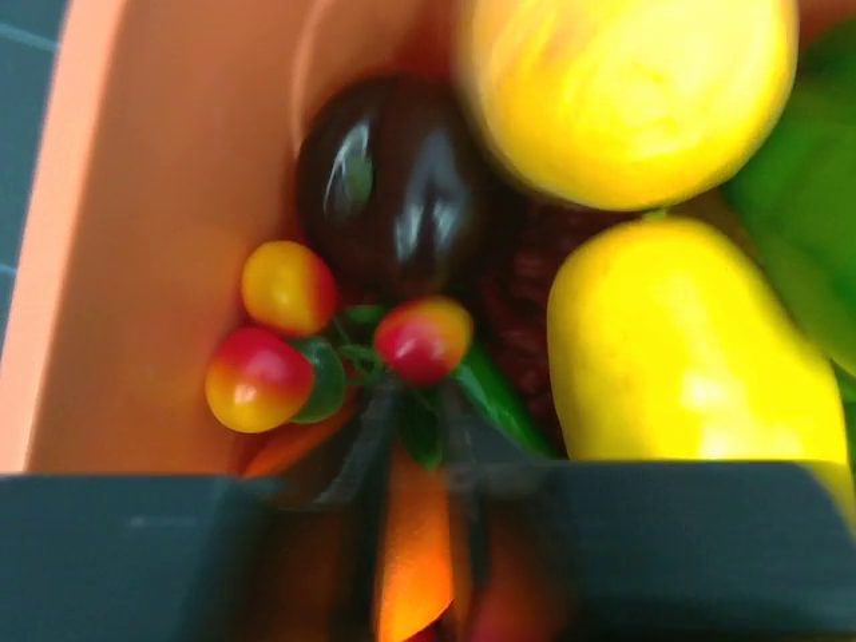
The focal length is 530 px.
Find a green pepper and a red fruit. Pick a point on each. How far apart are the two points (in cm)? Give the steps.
Green pepper: at (486, 387), depth ~ 13.4 cm
Red fruit: at (423, 337), depth ~ 12.8 cm
Gap in the image plane ~ 2.0 cm
Depth gap = 13.4 - 12.8 = 0.6 cm
Total distance = sqrt(gap in the image plane**2 + depth gap**2) = sqrt(2.0**2 + 0.6**2) = 2.1 cm
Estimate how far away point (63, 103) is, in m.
0.08
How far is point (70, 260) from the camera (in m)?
0.08
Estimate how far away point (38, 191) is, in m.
0.08
